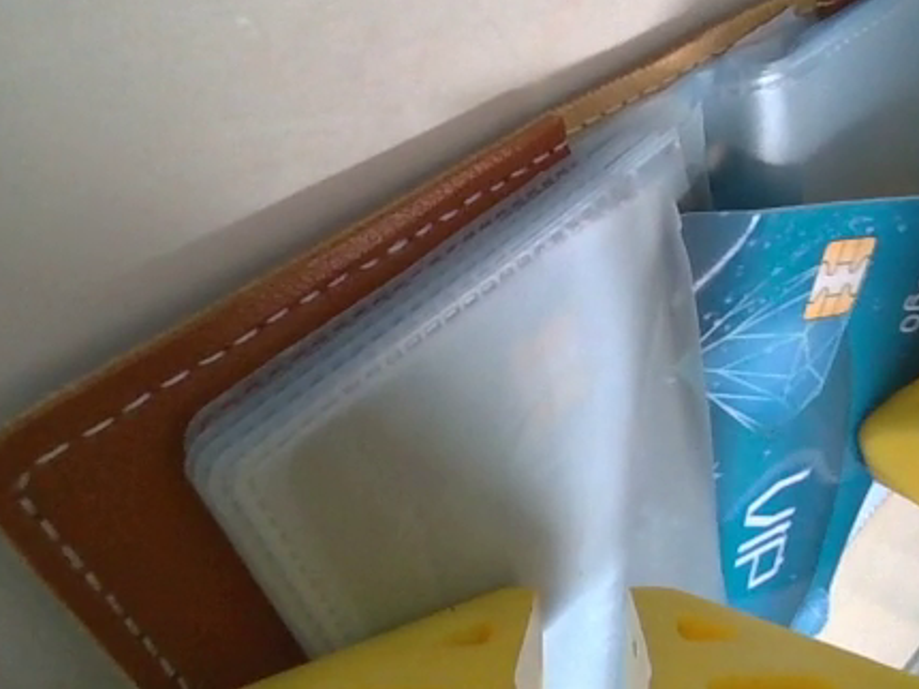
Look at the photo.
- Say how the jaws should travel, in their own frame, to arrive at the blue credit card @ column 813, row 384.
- right by 3.2 cm, then up by 1.4 cm, then forward by 3.0 cm
